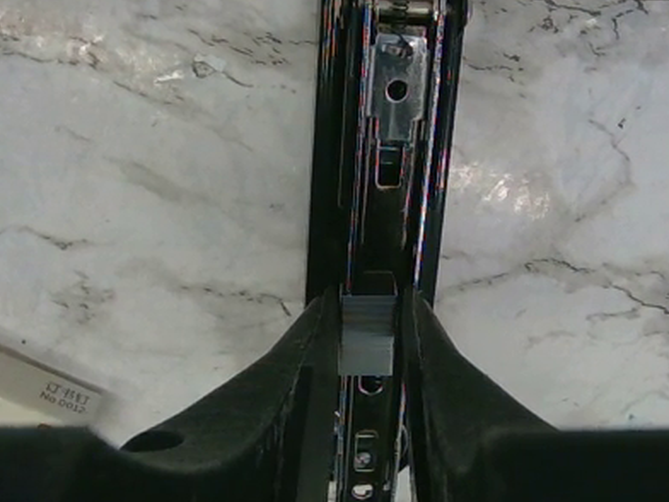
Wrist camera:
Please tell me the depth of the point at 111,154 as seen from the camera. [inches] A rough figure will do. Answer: 7
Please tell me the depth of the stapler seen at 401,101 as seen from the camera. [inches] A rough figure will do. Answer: 5
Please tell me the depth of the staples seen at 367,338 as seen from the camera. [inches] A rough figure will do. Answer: 6
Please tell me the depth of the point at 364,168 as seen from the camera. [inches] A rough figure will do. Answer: 6
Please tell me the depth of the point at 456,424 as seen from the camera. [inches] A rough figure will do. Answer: 3
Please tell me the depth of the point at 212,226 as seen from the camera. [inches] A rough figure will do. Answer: 7
